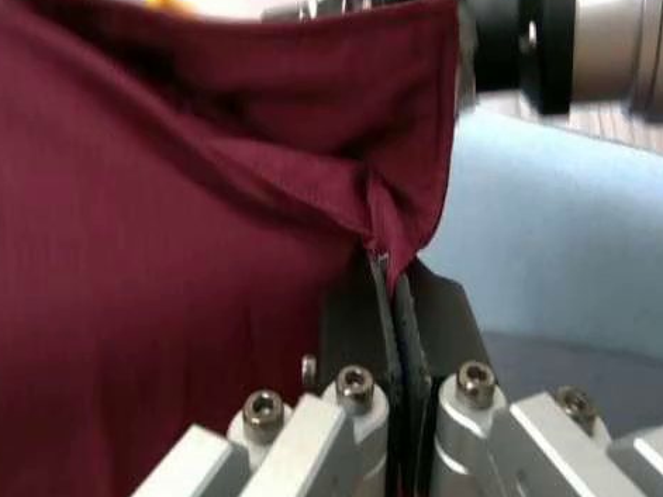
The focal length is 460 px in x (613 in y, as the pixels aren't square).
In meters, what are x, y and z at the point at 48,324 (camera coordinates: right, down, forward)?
(-0.083, 0.017, 0.133)

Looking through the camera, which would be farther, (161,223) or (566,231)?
(566,231)

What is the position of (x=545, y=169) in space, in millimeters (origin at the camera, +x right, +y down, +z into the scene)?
(220, -60, 467)

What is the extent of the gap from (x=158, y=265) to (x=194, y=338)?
20 mm

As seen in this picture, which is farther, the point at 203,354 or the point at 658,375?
the point at 658,375

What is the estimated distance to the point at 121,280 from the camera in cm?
13.9

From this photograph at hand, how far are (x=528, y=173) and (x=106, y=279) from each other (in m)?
0.445

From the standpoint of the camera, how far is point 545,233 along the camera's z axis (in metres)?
0.474

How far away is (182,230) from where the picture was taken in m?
0.145

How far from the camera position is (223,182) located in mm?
148

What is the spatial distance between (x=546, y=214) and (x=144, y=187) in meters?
0.429

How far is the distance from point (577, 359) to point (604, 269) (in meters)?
0.081

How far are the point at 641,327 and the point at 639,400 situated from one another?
5.3cm

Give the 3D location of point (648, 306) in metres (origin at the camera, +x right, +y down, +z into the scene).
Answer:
(0.301, 0.041, 0.425)

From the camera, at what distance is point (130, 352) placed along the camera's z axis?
138 millimetres

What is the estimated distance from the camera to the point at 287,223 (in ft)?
0.485

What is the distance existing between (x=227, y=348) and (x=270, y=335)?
0.014 meters

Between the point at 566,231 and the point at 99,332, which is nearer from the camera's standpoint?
the point at 99,332

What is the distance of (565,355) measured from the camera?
0.485 m

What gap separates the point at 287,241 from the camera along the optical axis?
0.146 m

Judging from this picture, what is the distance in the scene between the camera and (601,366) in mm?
459
